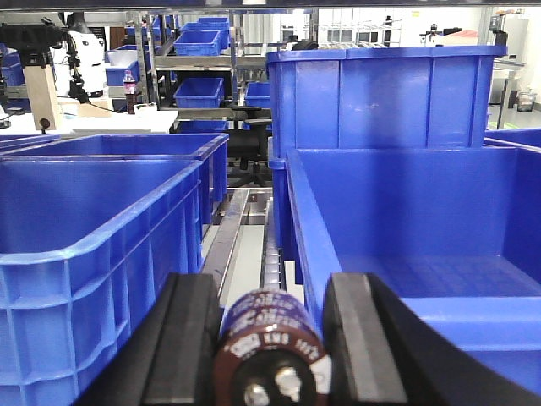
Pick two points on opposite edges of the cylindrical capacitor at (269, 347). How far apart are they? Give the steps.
Physical size ≈ 2.4 cm
Opposite edges: (219, 347), (323, 347)
Size in the image = 323 - 219 = 104 px
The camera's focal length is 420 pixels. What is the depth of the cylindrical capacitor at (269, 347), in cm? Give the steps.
Depth = focal length × physical size / size in the image = 420 × 2.4 / 104 = 9.7 cm
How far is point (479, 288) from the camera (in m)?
0.548
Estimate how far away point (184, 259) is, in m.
0.536
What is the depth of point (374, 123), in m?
0.652
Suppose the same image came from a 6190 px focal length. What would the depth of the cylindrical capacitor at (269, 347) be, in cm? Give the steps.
Depth = focal length × physical size / size in the image = 6190 × 2.4 / 104 = 142.8 cm
